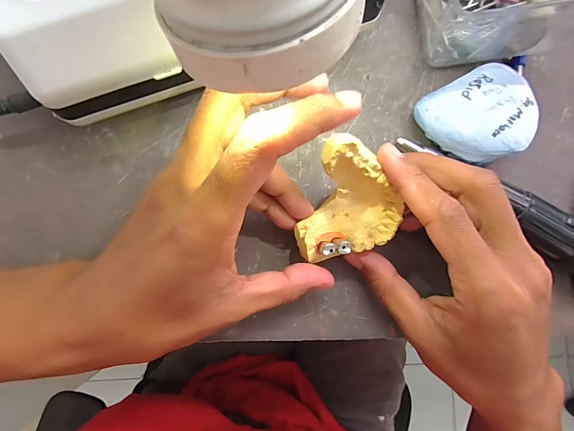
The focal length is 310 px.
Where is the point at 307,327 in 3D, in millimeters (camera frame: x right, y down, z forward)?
(13, 71, 197)

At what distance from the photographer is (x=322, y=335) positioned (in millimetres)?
196

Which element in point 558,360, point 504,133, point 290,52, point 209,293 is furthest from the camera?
point 558,360

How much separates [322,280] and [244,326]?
0.06 m

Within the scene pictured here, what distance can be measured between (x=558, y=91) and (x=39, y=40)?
31.3cm

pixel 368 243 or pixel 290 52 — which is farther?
pixel 368 243

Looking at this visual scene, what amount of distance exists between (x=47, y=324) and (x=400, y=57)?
0.26 metres

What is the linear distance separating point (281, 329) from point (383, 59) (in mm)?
193

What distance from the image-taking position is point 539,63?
8.98 inches

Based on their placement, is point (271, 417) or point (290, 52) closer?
point (290, 52)

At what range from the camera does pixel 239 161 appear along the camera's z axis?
10.9cm

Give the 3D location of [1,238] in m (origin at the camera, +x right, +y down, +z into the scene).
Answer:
(-0.171, 0.014, 0.184)

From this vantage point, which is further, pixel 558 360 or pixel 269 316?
pixel 558 360

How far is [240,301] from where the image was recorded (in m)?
0.15

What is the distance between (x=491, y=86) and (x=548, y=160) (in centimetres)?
7.8

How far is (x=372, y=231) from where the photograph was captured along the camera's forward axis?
0.18 m

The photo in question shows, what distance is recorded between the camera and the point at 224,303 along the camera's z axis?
14.7 centimetres

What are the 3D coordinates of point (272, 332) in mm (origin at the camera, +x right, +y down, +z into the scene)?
(-9, 73, 195)

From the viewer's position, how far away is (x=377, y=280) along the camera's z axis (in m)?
0.18

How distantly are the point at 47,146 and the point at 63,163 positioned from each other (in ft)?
0.05

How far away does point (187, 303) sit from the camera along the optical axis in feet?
0.44

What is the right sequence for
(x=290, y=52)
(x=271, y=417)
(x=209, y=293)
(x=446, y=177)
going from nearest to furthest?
(x=290, y=52) → (x=209, y=293) → (x=446, y=177) → (x=271, y=417)

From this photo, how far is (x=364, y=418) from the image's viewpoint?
41.2 cm
